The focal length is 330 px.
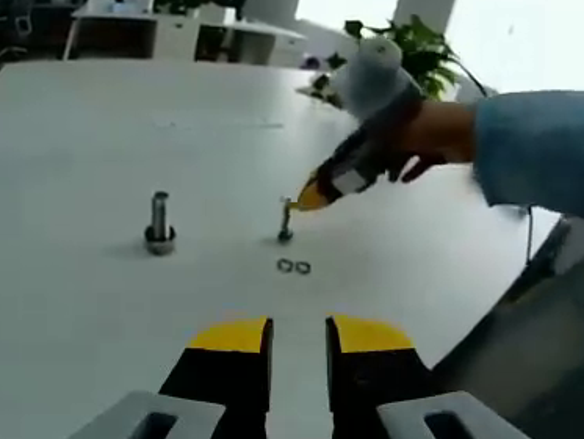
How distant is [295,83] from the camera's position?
1.09m

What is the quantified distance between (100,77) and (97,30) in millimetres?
4298

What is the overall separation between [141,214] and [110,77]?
0.62 meters

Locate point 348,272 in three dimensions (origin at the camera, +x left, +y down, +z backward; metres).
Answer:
(-0.068, 0.065, -0.396)

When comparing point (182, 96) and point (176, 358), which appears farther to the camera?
point (182, 96)

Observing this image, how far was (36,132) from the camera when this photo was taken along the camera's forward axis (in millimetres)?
452

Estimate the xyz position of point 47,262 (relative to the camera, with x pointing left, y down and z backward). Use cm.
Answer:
(25.5, 5.6, -27.9)

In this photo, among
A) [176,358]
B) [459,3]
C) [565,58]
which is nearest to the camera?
[176,358]

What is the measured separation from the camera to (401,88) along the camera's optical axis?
262 mm

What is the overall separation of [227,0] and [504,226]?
12.173 ft

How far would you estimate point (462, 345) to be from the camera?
33.2 cm

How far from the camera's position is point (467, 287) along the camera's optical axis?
0.41 m

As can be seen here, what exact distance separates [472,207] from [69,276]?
70.1 cm

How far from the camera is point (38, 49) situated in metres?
3.33

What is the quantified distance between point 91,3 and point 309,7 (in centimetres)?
276.9

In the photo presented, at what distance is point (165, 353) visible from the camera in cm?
25.4

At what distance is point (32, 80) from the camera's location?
2.056 ft

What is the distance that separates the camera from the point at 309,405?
248 mm

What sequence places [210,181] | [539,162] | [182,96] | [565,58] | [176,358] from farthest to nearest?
[565,58]
[182,96]
[210,181]
[176,358]
[539,162]

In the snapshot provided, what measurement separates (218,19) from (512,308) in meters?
3.25

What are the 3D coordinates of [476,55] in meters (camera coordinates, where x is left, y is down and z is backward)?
(-1.490, -1.249, -2.105)

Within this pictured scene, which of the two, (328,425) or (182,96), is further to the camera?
(182,96)

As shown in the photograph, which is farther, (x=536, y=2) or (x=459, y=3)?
(x=459, y=3)
